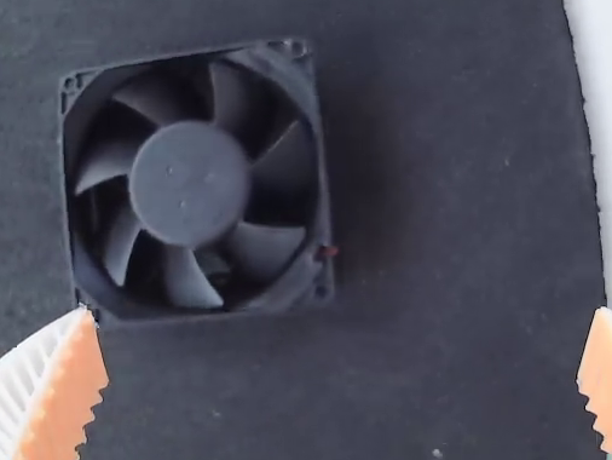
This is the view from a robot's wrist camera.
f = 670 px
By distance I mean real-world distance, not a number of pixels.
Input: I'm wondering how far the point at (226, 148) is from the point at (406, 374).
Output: 4.4 inches.
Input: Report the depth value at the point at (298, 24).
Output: 10.0 inches.
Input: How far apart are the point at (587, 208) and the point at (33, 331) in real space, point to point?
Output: 9.3 inches.
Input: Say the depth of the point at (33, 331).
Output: 10.0 inches.
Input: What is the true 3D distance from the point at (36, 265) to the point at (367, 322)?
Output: 5.4 inches.
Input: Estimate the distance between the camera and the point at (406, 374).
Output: 10.1 inches.
